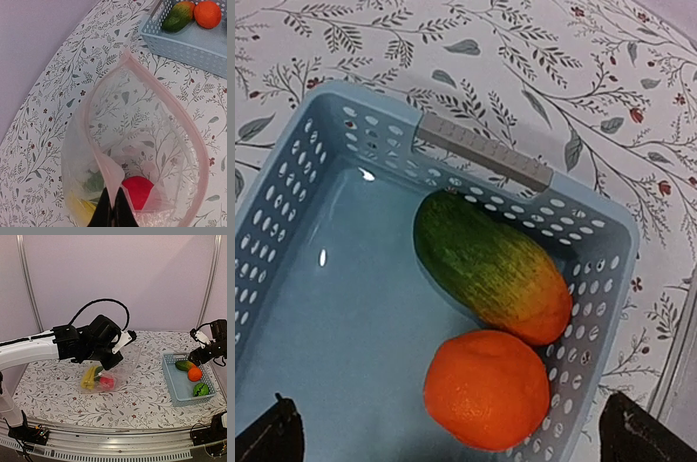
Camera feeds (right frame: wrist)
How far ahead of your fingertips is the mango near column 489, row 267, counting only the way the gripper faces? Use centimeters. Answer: 13.2 cm
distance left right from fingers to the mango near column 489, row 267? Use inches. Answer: 1.0 in right
